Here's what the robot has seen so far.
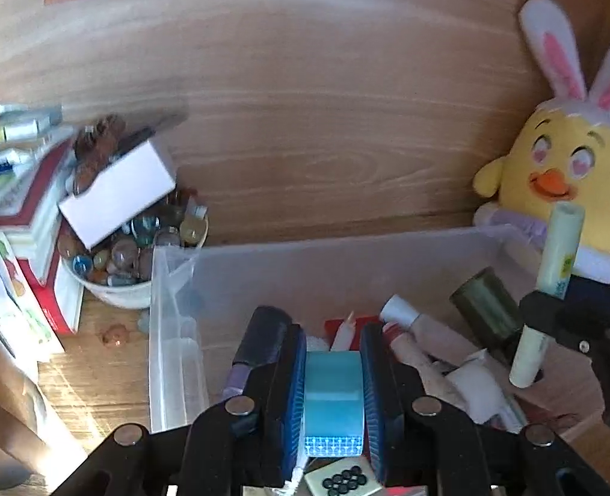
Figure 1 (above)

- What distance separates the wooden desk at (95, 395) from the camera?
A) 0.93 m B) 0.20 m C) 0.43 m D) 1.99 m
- B) 0.20 m
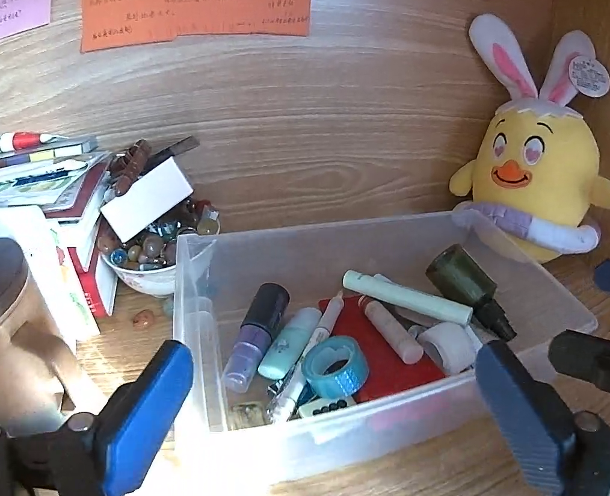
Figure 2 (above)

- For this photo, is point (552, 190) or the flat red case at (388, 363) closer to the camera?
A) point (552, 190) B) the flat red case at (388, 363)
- B) the flat red case at (388, 363)
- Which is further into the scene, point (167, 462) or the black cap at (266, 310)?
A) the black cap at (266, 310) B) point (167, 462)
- A) the black cap at (266, 310)
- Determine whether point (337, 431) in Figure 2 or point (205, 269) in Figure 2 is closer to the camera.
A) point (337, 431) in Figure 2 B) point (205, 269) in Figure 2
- A) point (337, 431) in Figure 2
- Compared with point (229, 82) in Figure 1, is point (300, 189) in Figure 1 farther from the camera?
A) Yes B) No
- A) Yes
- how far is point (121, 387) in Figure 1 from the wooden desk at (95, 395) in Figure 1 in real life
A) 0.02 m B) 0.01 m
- A) 0.02 m
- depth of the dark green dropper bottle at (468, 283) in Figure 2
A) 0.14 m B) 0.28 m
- B) 0.28 m
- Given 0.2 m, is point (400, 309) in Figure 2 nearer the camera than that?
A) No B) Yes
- A) No
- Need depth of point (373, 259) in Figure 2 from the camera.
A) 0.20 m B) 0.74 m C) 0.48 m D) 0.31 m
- D) 0.31 m
